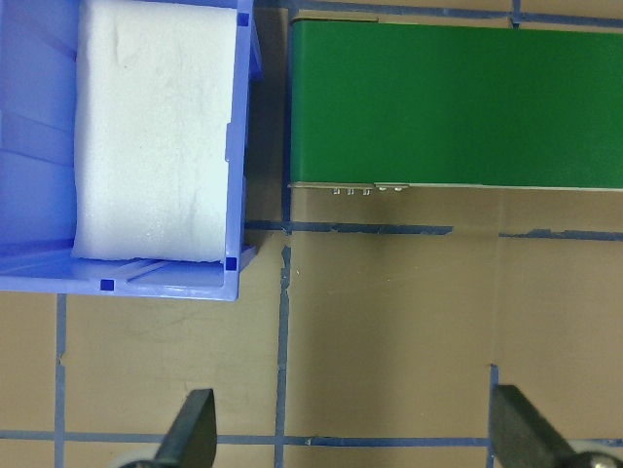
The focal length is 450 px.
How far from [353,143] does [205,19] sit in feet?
0.64

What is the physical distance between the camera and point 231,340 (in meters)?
0.49

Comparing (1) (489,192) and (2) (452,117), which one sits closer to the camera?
(2) (452,117)

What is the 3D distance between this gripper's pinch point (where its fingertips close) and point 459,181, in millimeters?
309

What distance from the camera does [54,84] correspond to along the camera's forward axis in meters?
0.41

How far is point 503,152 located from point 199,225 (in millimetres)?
303

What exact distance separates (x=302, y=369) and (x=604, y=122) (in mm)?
392

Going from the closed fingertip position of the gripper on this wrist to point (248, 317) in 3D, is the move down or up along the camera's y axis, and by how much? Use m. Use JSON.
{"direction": "down", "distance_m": 0.031}

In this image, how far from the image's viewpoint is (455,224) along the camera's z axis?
499 mm

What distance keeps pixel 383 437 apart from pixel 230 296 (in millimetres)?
276

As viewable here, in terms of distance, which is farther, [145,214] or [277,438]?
[277,438]

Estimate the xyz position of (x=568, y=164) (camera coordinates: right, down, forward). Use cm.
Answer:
(24.2, -6.8, 42.8)

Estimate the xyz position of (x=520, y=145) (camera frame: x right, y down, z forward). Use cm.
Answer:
(19.4, -8.5, 42.5)

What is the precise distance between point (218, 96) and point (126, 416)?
14.02 inches

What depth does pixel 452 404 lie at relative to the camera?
19.96 inches

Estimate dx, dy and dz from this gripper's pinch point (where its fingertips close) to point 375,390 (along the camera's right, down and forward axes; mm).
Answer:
(56, 114, 342)

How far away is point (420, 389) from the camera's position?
0.51m

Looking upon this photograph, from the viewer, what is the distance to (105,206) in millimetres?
447

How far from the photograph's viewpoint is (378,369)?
0.50 meters

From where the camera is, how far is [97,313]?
0.49 m

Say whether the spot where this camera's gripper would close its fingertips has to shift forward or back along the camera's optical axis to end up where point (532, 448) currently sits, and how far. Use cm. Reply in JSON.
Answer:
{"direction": "back", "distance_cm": 4.4}

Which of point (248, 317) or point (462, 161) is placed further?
point (248, 317)

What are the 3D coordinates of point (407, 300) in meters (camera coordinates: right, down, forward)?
(0.103, 0.072, 0.500)

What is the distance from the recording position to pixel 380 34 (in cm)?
41.6

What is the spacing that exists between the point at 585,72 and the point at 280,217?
33.0 centimetres
